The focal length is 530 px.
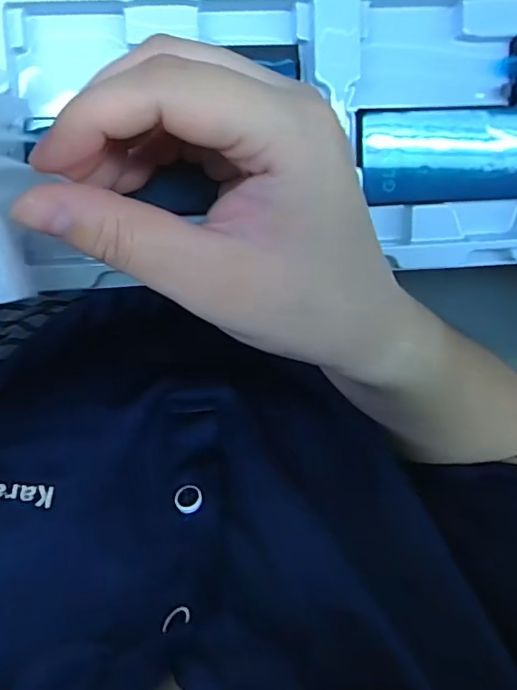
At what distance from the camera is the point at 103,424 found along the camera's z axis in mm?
266

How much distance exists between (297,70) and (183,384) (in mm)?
167

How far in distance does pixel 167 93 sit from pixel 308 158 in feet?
0.129

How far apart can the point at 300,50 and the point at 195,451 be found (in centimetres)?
18.1

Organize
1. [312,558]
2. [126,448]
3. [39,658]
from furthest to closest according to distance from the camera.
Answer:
[126,448] → [312,558] → [39,658]

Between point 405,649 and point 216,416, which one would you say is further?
point 216,416

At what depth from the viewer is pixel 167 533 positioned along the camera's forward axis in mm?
227

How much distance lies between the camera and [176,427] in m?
0.264

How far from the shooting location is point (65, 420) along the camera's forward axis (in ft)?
0.873

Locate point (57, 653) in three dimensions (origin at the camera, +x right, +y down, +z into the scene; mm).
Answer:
(-58, 85, 161)

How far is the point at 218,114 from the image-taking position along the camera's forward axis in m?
0.122

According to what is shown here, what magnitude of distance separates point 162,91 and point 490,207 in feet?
0.563

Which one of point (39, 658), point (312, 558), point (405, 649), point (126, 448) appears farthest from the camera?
point (126, 448)

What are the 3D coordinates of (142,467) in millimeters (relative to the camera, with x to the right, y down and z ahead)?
(-55, 54, 250)

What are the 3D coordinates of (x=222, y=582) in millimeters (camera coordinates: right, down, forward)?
(-15, 84, 213)

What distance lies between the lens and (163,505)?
9.30 inches

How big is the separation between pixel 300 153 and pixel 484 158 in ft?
0.423

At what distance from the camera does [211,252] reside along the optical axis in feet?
0.460

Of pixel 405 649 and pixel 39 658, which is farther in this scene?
pixel 405 649

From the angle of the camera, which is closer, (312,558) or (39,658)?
(39,658)

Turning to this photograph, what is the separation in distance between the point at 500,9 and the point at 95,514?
26.7 centimetres

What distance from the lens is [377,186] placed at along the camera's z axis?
0.218m

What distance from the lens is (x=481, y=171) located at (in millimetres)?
225
